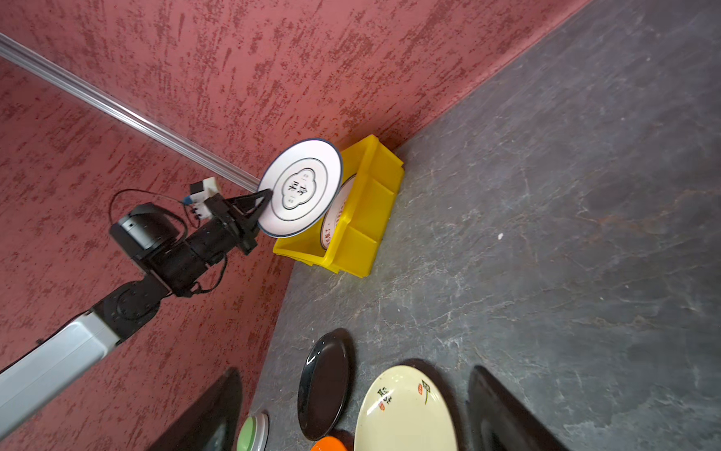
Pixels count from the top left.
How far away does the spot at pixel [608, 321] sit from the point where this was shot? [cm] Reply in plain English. The camera is separated from the spot at pixel [608, 321] by 23 cm.
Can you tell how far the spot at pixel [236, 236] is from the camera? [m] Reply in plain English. Relative to the camera, the spot at pixel [236, 236] sits at a depth of 0.44 m.
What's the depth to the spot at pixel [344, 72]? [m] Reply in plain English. Along the camera's viewing axis, the spot at pixel [344, 72] is 0.54 m out.
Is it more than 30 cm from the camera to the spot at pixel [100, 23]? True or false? True
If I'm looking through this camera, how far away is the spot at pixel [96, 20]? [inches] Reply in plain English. The distance between the lens and the spot at pixel [96, 20] is 21 in.
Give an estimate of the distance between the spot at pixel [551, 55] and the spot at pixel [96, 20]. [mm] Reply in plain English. The spot at pixel [96, 20] lies at a distance from the spot at pixel [551, 55] of about 819 mm.
